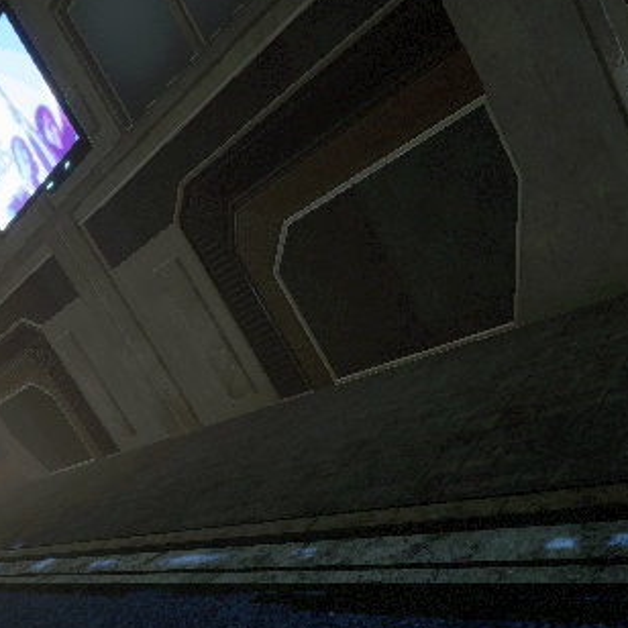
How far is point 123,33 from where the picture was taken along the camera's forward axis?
12.9 meters

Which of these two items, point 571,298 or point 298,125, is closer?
point 571,298

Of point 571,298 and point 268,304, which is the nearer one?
point 571,298

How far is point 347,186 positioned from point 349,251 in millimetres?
1155

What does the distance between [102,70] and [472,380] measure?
9.68 meters

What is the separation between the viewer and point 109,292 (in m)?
16.2

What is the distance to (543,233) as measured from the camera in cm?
940

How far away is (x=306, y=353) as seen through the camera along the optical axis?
13.2 metres

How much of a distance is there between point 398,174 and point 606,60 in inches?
123

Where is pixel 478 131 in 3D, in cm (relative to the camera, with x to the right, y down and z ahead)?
(229, -248, 946)

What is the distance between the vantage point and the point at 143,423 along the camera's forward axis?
1811 centimetres

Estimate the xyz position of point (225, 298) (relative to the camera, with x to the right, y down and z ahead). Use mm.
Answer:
(-1884, -264, 14000)

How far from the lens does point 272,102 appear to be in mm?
11250

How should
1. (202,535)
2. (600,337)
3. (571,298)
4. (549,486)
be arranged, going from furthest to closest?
(571,298)
(202,535)
(600,337)
(549,486)

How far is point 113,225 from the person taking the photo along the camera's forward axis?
1529 centimetres

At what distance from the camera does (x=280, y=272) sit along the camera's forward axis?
41.8 ft

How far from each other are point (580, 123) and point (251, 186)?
19.1ft

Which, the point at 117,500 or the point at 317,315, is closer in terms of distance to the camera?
the point at 317,315

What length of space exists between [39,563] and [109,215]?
7695 mm

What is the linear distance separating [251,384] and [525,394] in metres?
8.06

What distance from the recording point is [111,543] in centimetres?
1078

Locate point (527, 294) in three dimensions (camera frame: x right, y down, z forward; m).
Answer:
(3.20, -0.25, 9.90)

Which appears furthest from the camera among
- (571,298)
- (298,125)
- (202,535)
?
(298,125)
